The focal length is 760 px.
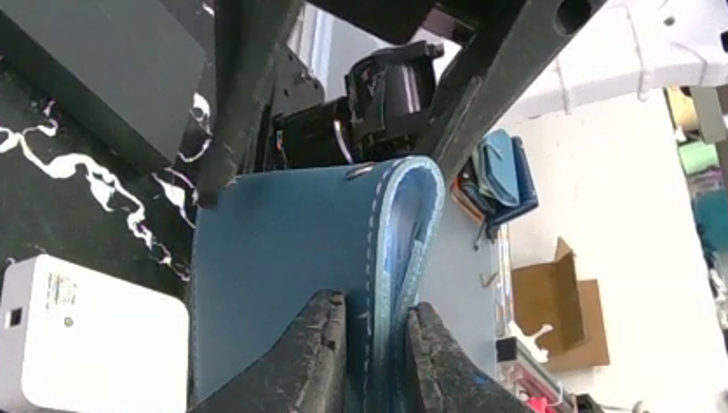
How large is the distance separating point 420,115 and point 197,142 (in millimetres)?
154

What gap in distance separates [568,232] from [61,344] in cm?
240.6

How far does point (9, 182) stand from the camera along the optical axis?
37.7 centimetres

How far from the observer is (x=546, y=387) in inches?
40.42

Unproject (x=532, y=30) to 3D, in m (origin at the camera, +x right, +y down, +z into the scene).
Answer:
(0.040, -0.041, 0.177)

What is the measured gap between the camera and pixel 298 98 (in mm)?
647

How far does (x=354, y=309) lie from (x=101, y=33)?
33.9 centimetres

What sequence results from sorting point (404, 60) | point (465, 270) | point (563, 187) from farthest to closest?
point (563, 187)
point (465, 270)
point (404, 60)

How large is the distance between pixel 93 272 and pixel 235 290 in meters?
0.236

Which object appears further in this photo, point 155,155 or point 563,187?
point 563,187

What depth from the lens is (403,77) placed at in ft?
1.757

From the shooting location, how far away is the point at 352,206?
0.147 meters

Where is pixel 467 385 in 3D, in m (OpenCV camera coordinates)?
(0.013, 0.022, 0.093)

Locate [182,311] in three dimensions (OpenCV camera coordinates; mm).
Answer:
(-102, 59, 428)

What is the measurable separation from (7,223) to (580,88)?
354 millimetres

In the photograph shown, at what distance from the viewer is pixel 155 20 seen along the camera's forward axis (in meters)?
0.471

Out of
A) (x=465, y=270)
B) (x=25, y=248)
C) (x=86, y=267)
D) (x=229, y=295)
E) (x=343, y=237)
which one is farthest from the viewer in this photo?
(x=465, y=270)

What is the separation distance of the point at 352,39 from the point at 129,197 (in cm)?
40.8

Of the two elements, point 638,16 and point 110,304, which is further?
point 638,16

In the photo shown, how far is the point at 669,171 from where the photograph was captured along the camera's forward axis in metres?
2.626

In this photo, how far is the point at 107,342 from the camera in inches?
14.76

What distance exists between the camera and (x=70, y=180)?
41.0 centimetres

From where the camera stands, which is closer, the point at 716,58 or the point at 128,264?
the point at 128,264
